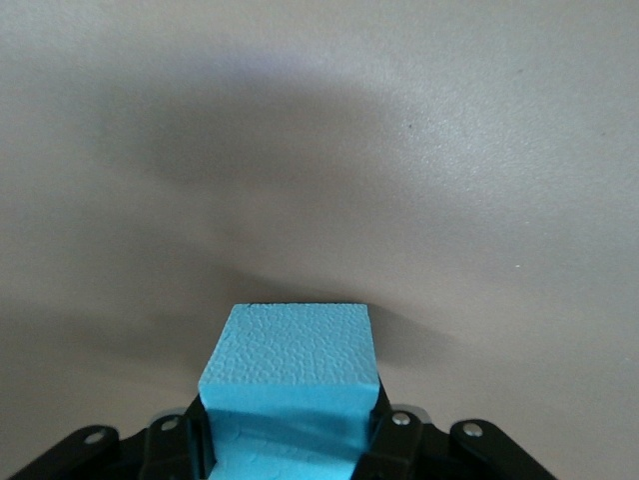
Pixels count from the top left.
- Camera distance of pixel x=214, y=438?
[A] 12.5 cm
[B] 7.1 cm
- [A]
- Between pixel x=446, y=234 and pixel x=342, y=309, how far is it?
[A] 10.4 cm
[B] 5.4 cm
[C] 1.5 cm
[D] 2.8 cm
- [B]
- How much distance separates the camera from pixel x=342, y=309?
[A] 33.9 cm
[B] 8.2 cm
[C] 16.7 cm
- [C]
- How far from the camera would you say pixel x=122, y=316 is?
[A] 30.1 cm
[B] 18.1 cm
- [B]
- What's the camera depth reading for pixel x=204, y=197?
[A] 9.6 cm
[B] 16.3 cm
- [B]
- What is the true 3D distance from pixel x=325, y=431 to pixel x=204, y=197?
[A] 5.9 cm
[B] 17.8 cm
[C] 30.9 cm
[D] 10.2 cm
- [D]
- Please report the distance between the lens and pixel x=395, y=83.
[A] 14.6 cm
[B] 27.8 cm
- [A]
